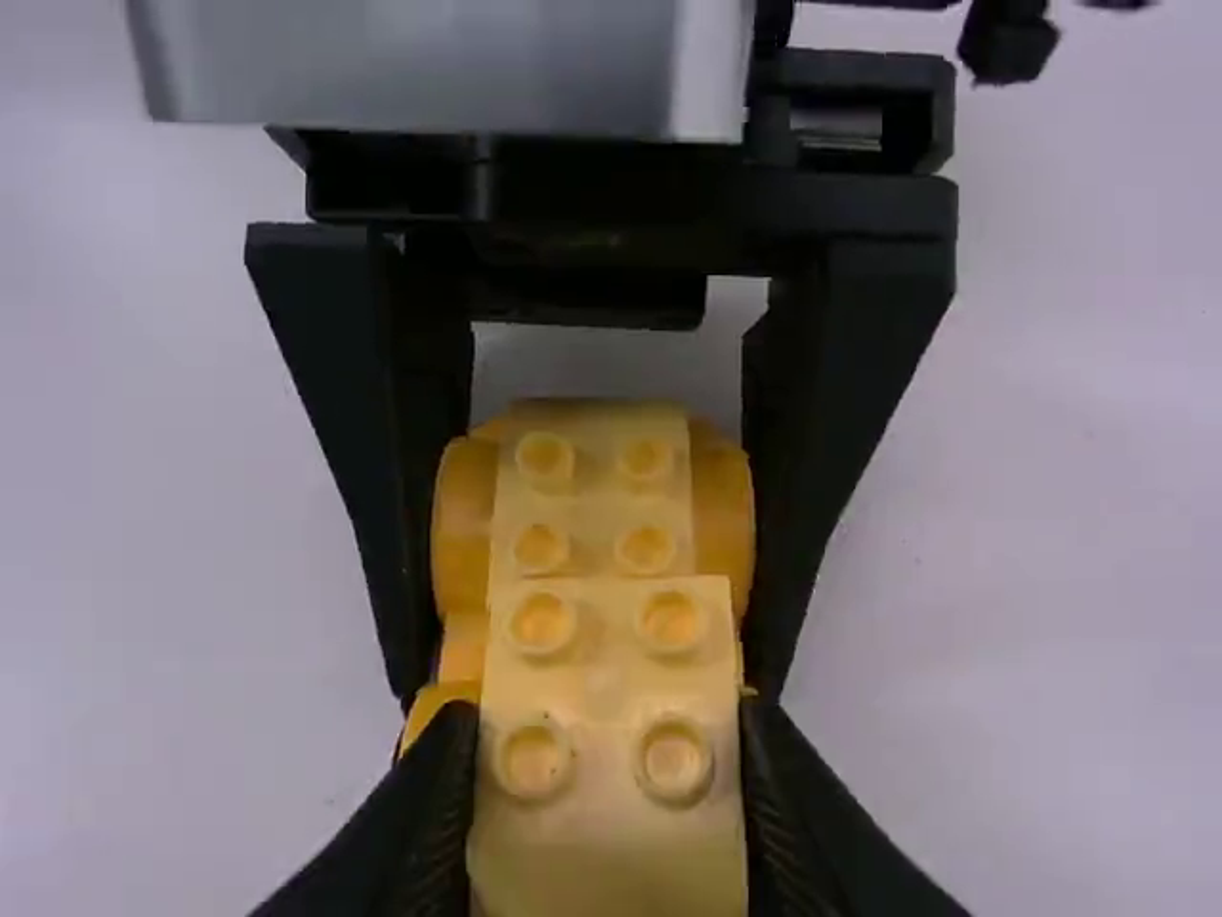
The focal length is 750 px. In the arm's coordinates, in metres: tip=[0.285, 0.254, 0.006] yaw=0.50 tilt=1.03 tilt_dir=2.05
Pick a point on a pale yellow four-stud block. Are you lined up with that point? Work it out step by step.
Pale yellow four-stud block: at (608, 862)
Going straight down, the gripper lands at: (618, 742)
Offset right in the picture ≈ -0.002 m
Offset up in the picture ≈ -0.014 m
Picture right, in the arm's axes = (cos(yaw), sin(yaw)) = (cos(0.50), sin(0.50)) = (0.878, 0.479)
Picture up, in the arm's axes = (-sin(yaw), cos(yaw)) = (-0.479, 0.878)
Move = offset right × picture right + offset up × picture up = -0.002 × (0.878, 0.479) + (-0.014) × (-0.479, 0.878) = (0.005, -0.013) m
New position = tip + move = (0.285, 0.254) + (0.005, -0.013) = (0.290, 0.241) m
Length of the move = √(0.005² + (-0.013)²) = 0.014 m
Lined up (within 0.02 m)? 0.014 < 0.02, so yes
